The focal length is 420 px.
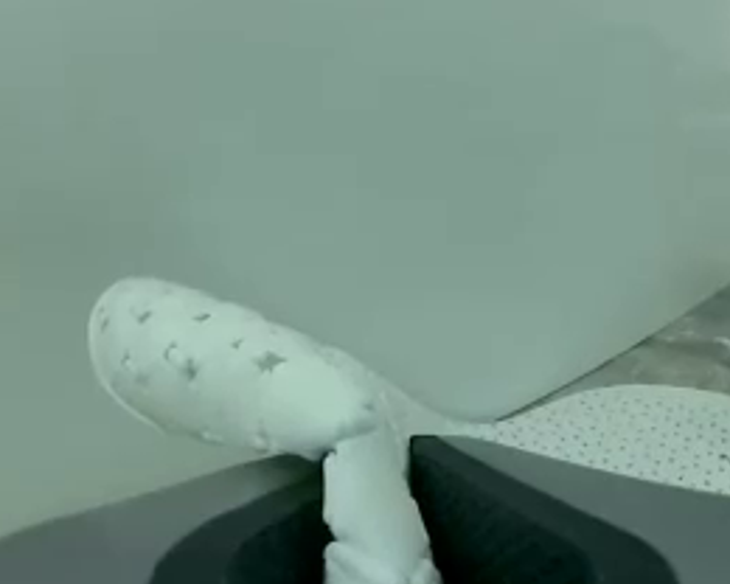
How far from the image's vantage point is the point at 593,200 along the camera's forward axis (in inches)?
16.57

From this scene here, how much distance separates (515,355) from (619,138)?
0.271m

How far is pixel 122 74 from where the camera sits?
0.786 feet

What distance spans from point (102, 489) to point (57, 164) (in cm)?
26.4

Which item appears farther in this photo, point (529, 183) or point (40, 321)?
point (529, 183)

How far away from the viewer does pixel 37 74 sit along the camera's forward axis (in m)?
0.220

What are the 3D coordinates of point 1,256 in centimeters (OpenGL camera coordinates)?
(-25.1, 1.8, -24.5)

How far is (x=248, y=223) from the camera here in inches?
11.81

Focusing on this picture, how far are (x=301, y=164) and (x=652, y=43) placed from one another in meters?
0.457

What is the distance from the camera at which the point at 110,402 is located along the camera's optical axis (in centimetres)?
30.3

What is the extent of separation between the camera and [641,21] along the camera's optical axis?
38.5 centimetres

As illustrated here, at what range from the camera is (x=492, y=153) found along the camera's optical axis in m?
0.356

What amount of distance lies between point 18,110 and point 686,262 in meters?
0.773

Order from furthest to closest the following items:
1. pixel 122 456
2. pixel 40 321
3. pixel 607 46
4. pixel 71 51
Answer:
1. pixel 607 46
2. pixel 122 456
3. pixel 40 321
4. pixel 71 51

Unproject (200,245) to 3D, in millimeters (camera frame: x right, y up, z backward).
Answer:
(-117, 32, -293)

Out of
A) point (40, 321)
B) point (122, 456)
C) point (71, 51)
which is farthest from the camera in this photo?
point (122, 456)

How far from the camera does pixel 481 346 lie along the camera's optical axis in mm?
415

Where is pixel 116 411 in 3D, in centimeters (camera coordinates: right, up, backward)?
(-19.2, -9.6, -30.6)

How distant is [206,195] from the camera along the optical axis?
0.284 meters

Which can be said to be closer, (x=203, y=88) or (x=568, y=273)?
(x=203, y=88)

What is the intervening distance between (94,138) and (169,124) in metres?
0.052

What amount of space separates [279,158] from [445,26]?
178 mm
